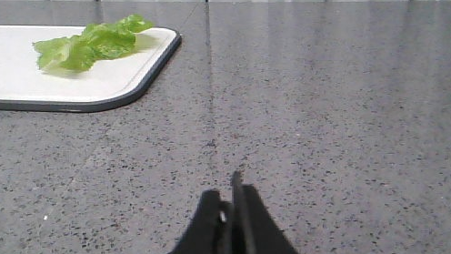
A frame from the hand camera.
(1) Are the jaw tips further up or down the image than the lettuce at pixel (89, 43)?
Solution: The jaw tips are further down in the image.
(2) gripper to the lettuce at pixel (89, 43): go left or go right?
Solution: I'd say left.
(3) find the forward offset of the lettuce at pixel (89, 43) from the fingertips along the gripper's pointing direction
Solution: 39.4cm or so.
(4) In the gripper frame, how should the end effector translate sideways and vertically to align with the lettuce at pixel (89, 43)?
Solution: Move the gripper 15.4cm left and 4.5cm down.
